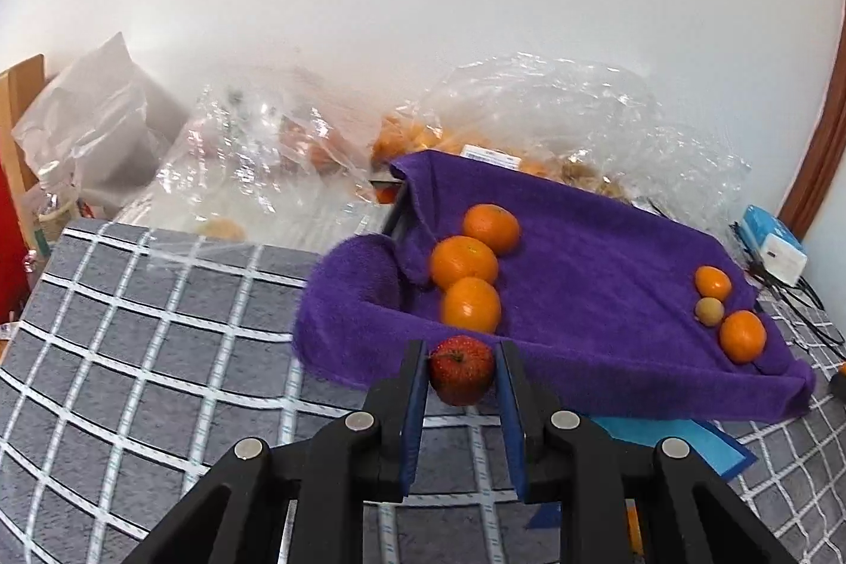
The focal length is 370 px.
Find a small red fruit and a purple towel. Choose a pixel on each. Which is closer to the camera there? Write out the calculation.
Small red fruit: pixel (460, 370), depth ≈ 10.9 cm
Purple towel: pixel (586, 261), depth ≈ 28.9 cm
Depths: 10.9 < 28.9
Closer: small red fruit
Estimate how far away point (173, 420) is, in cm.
11.5
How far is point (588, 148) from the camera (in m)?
0.39
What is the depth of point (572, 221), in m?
0.33
